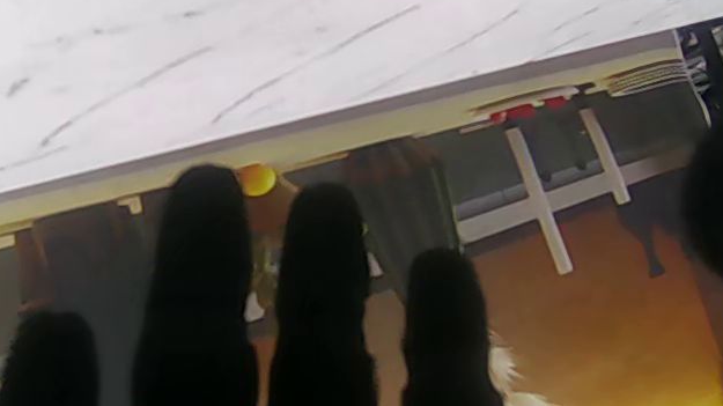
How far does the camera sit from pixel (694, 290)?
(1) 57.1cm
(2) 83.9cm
2
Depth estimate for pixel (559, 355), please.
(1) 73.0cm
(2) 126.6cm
1
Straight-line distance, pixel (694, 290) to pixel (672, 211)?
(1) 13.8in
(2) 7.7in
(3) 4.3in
3
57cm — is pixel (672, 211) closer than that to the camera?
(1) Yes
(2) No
2
